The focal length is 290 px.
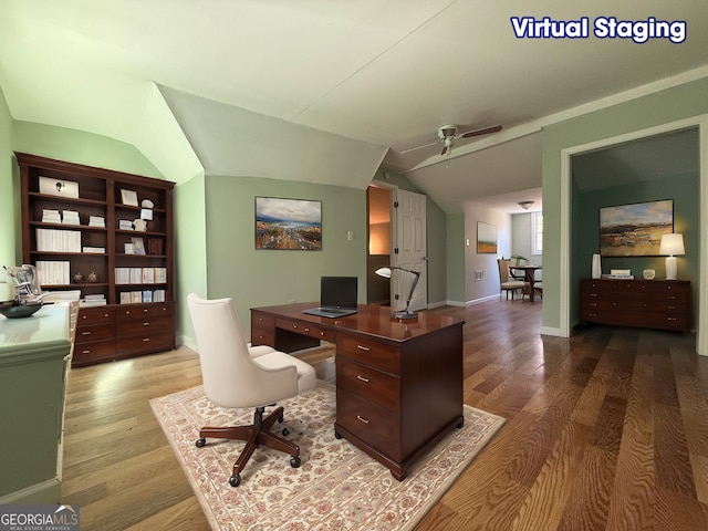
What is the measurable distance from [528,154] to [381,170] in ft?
7.95

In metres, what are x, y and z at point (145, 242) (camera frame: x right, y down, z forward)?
(-2.82, -0.31, 3.90)

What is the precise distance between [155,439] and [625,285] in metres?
5.95

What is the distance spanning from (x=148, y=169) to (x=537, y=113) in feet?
17.1

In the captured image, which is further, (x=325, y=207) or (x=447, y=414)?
(x=325, y=207)

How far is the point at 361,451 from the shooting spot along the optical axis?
1688 mm

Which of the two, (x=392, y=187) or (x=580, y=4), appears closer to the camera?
(x=580, y=4)

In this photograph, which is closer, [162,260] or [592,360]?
[592,360]

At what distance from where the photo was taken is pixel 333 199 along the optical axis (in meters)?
4.47

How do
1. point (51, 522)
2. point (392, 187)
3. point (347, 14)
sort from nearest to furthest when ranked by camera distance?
point (51, 522), point (347, 14), point (392, 187)

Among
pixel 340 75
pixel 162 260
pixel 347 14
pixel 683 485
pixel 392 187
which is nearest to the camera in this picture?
pixel 683 485

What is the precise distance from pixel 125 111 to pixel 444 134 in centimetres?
373

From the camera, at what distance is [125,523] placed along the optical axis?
4.05 feet

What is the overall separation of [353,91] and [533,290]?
6.82 meters

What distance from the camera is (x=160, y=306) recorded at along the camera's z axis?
11.9ft

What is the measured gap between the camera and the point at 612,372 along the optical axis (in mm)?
2779

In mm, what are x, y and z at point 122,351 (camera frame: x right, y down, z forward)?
(-2686, 994, 3338)

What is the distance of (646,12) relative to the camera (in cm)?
221

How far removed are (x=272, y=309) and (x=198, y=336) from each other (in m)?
0.89

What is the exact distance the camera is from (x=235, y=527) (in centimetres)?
120

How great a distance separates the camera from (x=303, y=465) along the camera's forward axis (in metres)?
1.58

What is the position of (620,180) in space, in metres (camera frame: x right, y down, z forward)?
(4.41, -1.40, 4.77)

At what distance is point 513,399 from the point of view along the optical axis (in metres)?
2.27
